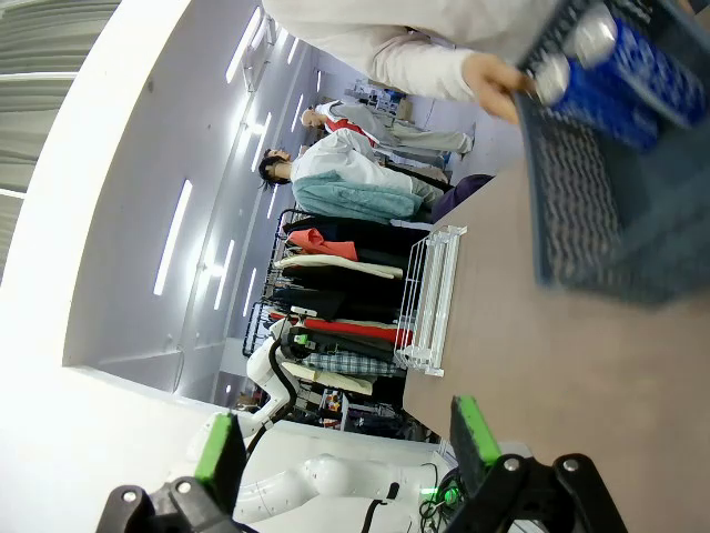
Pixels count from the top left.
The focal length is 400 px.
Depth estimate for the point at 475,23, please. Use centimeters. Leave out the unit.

54.9

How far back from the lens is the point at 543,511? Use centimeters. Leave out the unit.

8.6

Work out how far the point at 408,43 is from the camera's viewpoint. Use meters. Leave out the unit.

0.600

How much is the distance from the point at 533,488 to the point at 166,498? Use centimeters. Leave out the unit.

9.6

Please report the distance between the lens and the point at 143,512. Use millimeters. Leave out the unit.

80

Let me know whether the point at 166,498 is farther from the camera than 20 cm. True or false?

false

